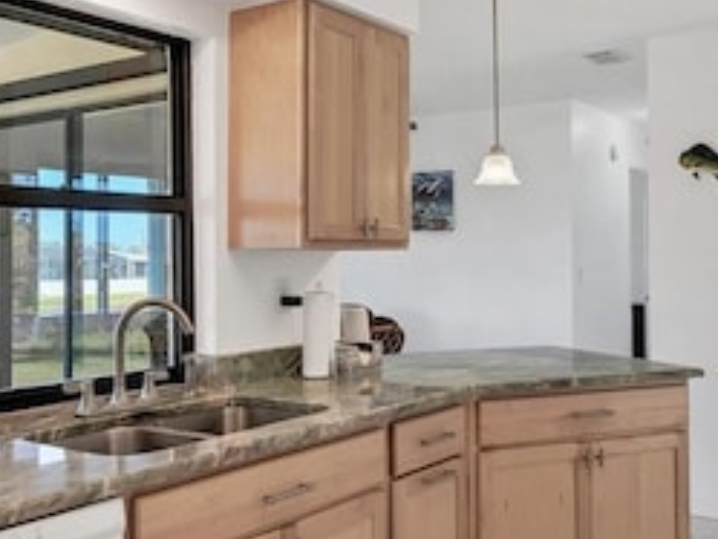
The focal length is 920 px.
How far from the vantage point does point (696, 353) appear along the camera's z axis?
4.56 meters

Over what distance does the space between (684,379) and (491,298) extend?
11.1ft

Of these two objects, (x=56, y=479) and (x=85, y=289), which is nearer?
(x=56, y=479)

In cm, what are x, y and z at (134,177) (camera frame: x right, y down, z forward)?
(-70, -29, 287)

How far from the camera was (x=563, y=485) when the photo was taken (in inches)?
120

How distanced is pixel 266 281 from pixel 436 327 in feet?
12.5

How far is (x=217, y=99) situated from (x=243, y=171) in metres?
0.25

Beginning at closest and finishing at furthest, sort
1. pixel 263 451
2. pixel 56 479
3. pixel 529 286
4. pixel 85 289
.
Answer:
pixel 56 479, pixel 263 451, pixel 85 289, pixel 529 286

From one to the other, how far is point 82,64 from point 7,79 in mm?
287

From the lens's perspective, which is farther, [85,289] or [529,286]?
[529,286]

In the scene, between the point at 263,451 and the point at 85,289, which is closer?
the point at 263,451

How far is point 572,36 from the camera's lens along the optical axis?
4718mm

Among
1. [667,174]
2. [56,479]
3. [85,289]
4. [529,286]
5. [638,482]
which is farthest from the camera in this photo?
[529,286]

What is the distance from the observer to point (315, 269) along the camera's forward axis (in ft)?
11.1

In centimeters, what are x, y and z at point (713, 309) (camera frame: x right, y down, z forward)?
(175, 20, 452)

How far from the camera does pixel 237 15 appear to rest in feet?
9.82

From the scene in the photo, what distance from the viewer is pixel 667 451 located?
10.7 ft

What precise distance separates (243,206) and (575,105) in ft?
13.6

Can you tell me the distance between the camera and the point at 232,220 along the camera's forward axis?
302 centimetres

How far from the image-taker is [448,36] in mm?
4748

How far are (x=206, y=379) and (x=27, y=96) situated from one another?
101cm

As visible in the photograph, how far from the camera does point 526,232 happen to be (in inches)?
258

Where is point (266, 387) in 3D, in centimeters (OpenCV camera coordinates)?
(-29, 38, 292)
